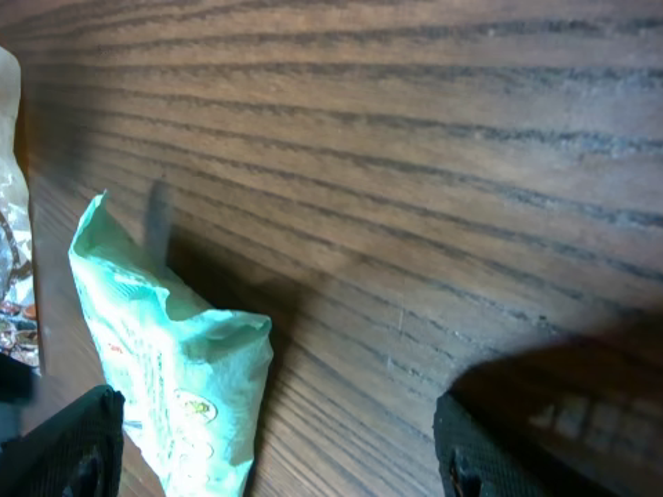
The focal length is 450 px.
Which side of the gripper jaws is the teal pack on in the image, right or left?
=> left
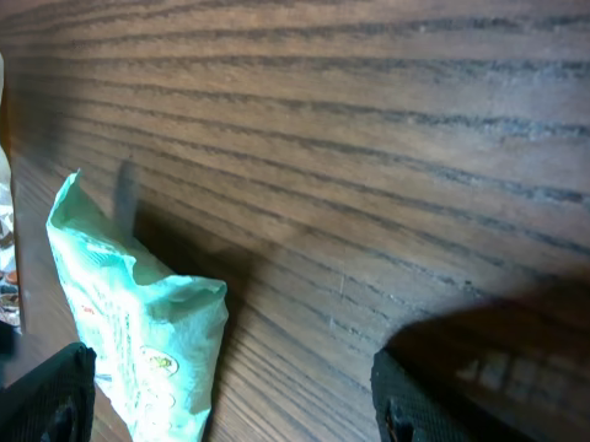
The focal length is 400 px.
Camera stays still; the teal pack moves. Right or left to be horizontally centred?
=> right
